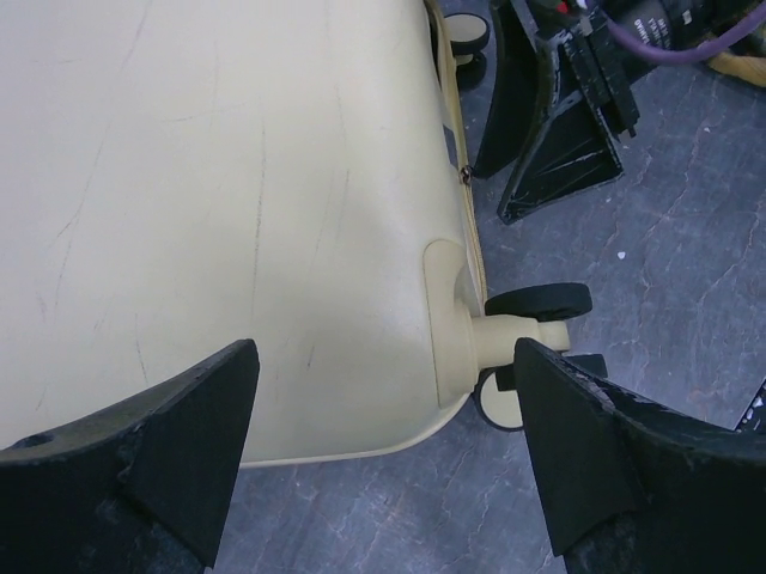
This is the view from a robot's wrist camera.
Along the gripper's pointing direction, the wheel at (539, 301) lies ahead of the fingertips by 5.8 cm.
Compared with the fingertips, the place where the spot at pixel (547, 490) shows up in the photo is lower.
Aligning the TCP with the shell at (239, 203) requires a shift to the left.
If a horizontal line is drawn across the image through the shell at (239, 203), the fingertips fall below it.
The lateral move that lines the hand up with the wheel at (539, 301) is 7.5 cm right.
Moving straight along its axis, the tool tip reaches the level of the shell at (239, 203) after 9.0 cm.
